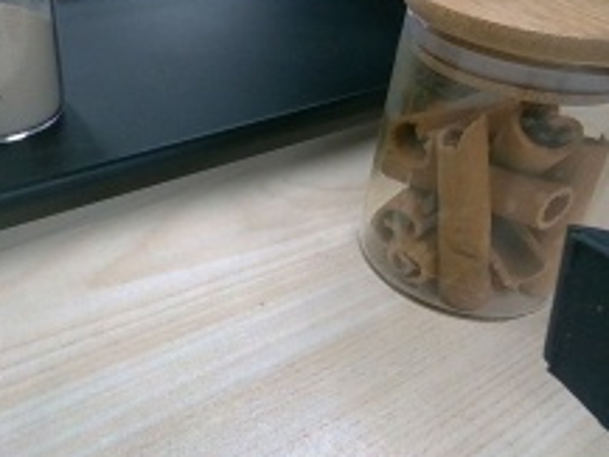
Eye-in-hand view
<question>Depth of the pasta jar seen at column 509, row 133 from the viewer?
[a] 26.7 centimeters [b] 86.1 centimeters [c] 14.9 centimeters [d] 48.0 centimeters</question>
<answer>c</answer>
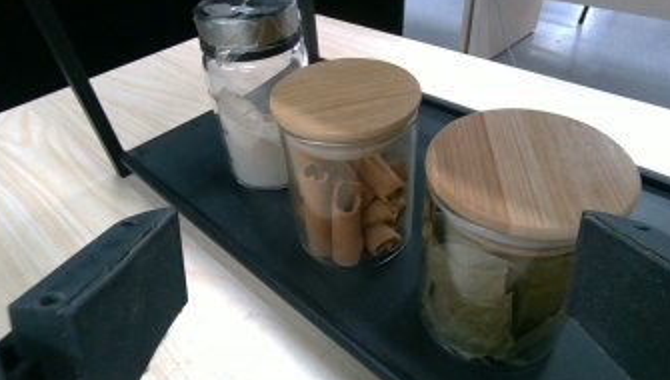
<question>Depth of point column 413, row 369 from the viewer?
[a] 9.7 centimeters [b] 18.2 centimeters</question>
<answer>b</answer>
